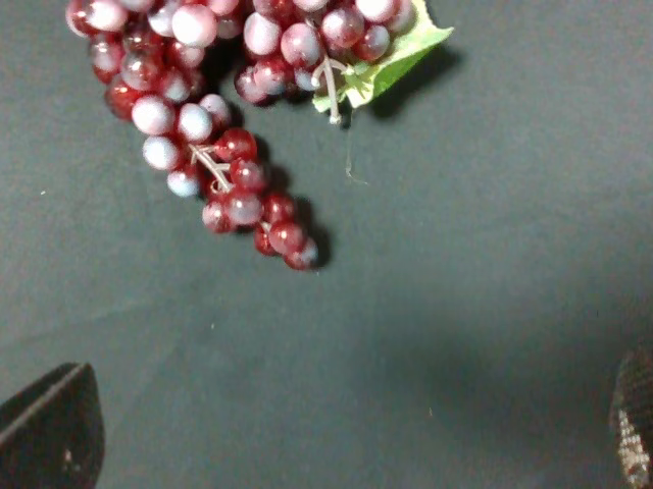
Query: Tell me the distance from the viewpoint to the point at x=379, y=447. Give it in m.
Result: about 0.347 meters
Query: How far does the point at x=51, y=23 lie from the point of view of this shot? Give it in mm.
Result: about 313 millimeters
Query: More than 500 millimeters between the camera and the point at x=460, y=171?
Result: no
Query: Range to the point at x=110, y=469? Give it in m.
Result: about 0.337 meters
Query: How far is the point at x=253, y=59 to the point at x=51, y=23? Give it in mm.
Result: about 104 millimeters
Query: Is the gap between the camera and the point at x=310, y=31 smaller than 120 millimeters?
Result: no
